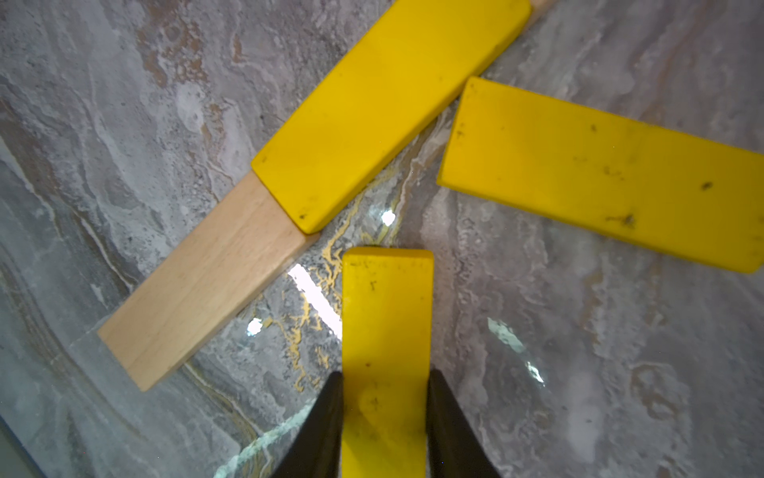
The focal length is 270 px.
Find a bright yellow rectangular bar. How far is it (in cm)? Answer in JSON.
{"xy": [386, 276], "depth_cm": 8.5}
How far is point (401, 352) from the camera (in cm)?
8.7
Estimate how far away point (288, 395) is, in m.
0.11
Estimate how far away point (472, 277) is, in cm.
9.8
